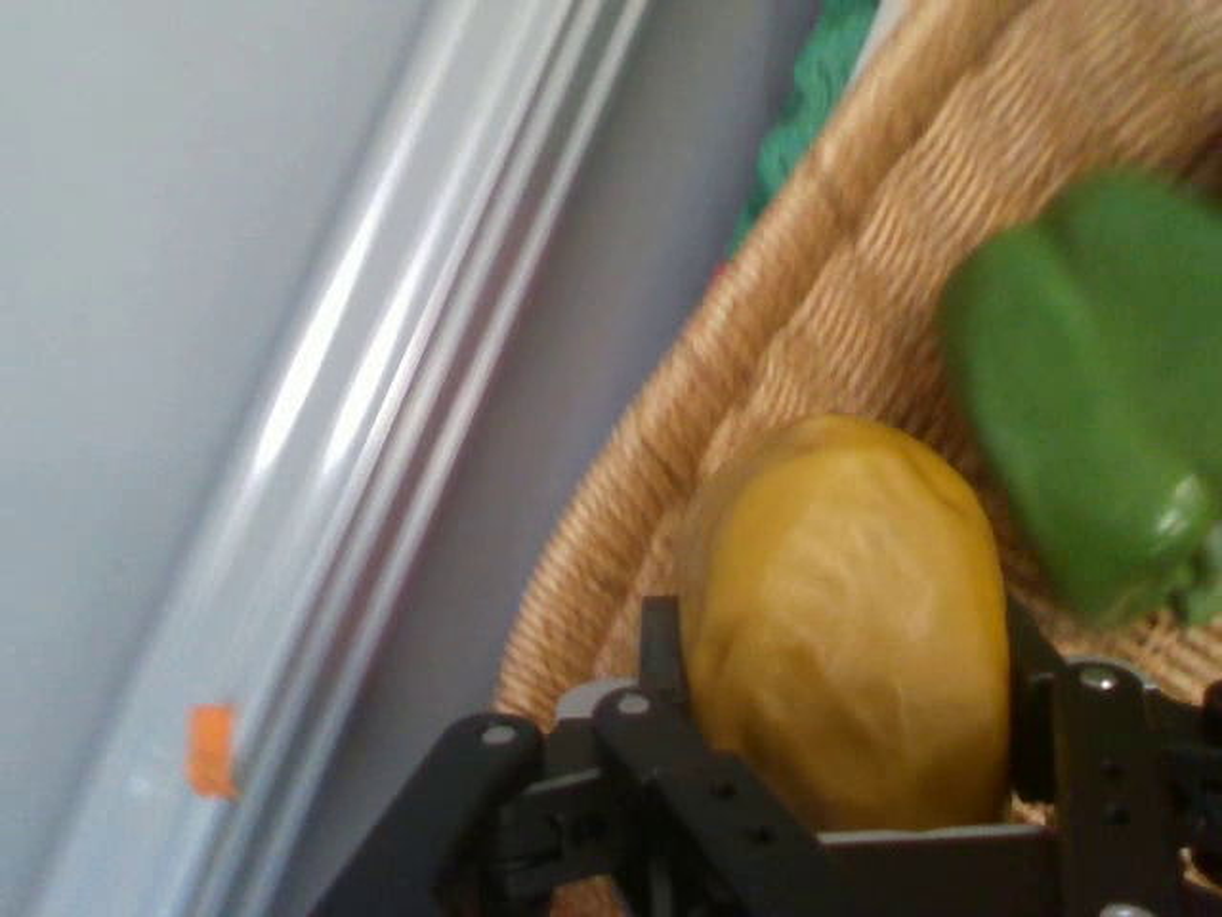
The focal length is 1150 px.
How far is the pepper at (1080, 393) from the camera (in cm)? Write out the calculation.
Actual size ≈ 9.0 cm
Edges: (1080, 180), (1080, 619)
Size in the image = 619 − 180 = 439 px
Distance = focal length × actual size / size in the image = 1150 × 9.0 / 439 = 23.6 cm
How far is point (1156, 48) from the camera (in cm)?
27.1
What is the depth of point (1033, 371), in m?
0.227
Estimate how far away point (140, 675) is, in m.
0.411
